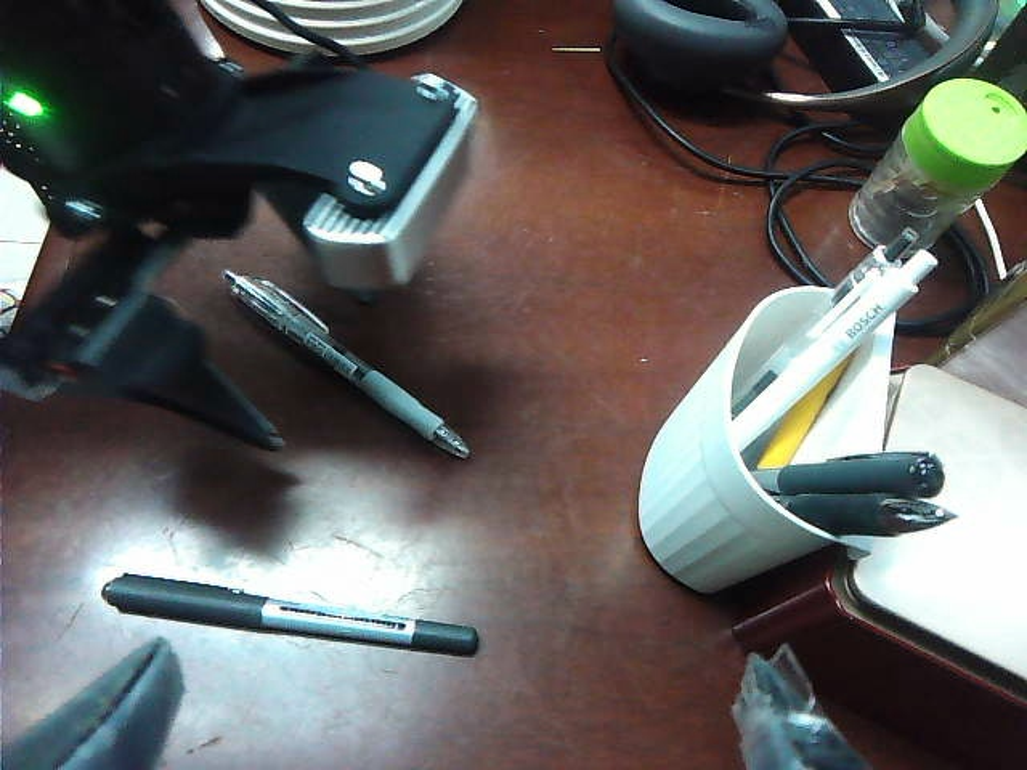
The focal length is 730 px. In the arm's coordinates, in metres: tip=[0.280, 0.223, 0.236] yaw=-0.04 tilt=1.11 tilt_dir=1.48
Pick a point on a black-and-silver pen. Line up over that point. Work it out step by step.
Black-and-silver pen: at (291, 615)
Going straight down, the gripper lands: below the image
Gap right in the image ~ -0.063 m
Gap up in the image ~ 0.052 m
Image right, in the arm's axes = (cos(yaw), sin(yaw)) = (cos(-0.04), sin(-0.04)) = (0.999, -0.040)
Image up, in the arm's axes = (-sin(yaw), cos(yaw)) = (0.040, 0.999)
Move = gap right * image right + gap up * image up = -0.063 * (0.999, -0.040) + 0.052 * (0.040, 0.999) = (-0.061, 0.054) m
Target = tip + move = (0.280, 0.223) + (-0.061, 0.054) = (0.219, 0.277) m
Distance to move = sqrt((-0.061)**2 + 0.054**2) = 0.081 m
Lined up to begin with (within 0.02 m)? 0.081 >= 0.02, so no
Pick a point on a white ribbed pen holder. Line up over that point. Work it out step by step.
White ribbed pen holder: at (722, 482)
Going straight down, the gripper lands: below the image
Gap right in the image ~ 0.081 m
Gap up in the image ~ 0.079 m
Image right, in the arm's axes = (cos(yaw), sin(yaw)) = (cos(-0.04), sin(-0.04)) = (0.999, -0.040)
Image up, in the arm's axes = (-sin(yaw), cos(yaw)) = (0.040, 0.999)
Move = gap right * image right + gap up * image up = 0.081 * (0.999, -0.040) + 0.079 * (0.040, 0.999) = (0.084, 0.076) m
Target = tip + move = (0.280, 0.223) + (0.084, 0.076) = (0.364, 0.299) m
Distance to move = sqrt(0.084**2 + 0.076**2) = 0.113 m
Lined up to begin with (within 0.02 m)? 0.113 >= 0.02, so no
